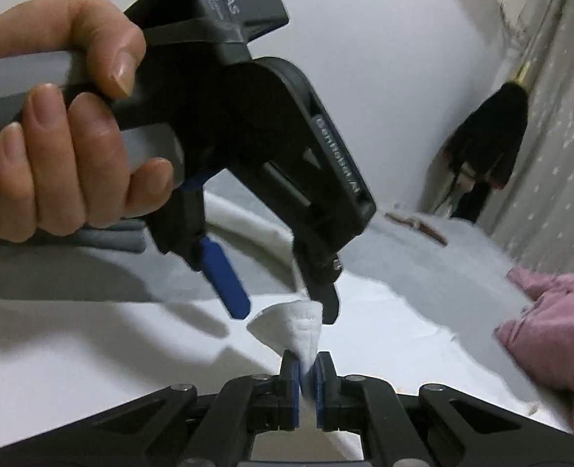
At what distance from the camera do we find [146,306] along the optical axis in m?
0.227

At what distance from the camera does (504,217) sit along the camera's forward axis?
2.152 m

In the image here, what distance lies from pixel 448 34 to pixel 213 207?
2013 millimetres

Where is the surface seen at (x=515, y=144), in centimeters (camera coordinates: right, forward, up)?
(143.3, 194.0, 60.5)

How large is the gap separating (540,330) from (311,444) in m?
0.405

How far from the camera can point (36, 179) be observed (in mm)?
109

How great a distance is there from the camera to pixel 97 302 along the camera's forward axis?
8.22 inches

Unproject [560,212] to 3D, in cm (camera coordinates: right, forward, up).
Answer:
(176.3, 187.5, 18.7)

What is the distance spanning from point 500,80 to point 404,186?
122.2 cm

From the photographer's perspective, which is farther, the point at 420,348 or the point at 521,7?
the point at 521,7

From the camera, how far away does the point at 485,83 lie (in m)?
2.196

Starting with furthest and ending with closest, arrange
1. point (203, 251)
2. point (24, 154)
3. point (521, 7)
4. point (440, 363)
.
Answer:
point (521, 7) > point (440, 363) > point (203, 251) > point (24, 154)

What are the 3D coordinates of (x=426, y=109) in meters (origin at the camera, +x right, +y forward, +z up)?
(0.814, 1.972, 0.756)

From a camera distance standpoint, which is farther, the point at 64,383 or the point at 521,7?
the point at 521,7

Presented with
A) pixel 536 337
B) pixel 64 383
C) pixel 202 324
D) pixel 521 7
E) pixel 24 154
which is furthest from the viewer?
pixel 521 7

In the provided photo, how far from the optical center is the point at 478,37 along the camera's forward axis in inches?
73.66

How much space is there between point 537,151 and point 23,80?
103.83 inches

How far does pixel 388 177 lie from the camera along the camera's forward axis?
2.103 m

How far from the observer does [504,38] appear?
203.4cm

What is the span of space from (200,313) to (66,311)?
94mm

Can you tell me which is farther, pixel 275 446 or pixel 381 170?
pixel 381 170

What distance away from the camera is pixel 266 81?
0.130m

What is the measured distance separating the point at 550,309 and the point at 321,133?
51.7cm
